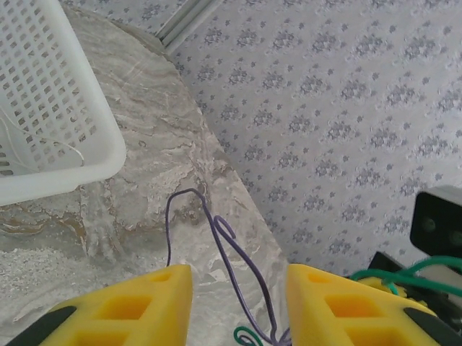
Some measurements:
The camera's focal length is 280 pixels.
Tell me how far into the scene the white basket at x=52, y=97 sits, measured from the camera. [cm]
Close to 27.3 centimeters.
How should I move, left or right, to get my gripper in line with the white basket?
I'm going with left.
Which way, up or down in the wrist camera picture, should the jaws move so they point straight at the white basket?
Go up.
